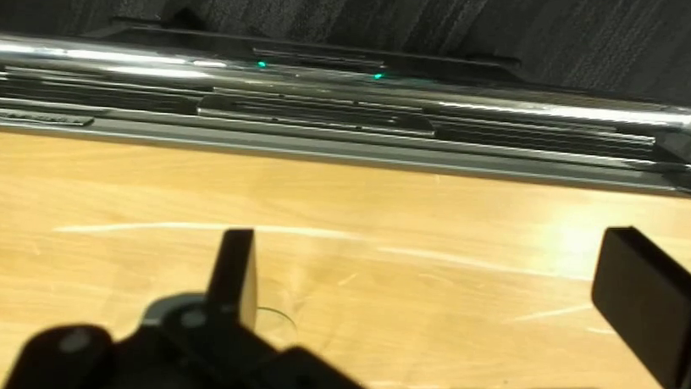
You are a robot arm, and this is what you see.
Ranking the point at column 90, row 30 and the point at column 587, row 232 by depth, the farther comes out as the point at column 90, row 30.
The Euclidean distance from the point at column 436, row 280 to the point at column 437, row 40 measures 92 centimeters.
Measured point to point, the point at column 540, row 139 and the point at column 587, row 232 are 8 centimeters apart.
The point at column 437, row 40 lies at roughly 131 centimeters from the camera.
From the lens, the point at column 267, row 77 is about 45 centimeters away.
